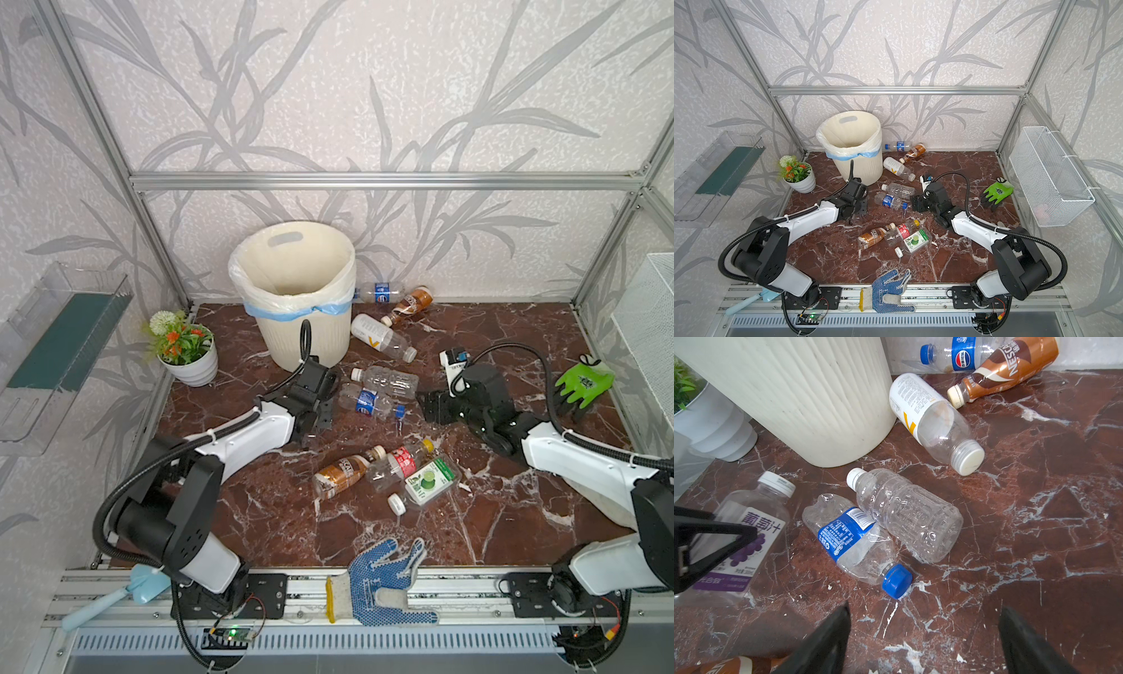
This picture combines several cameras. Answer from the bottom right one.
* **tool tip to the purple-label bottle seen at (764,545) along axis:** 12.5 centimeters
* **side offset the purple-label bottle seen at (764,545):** Left: 18.9 centimeters
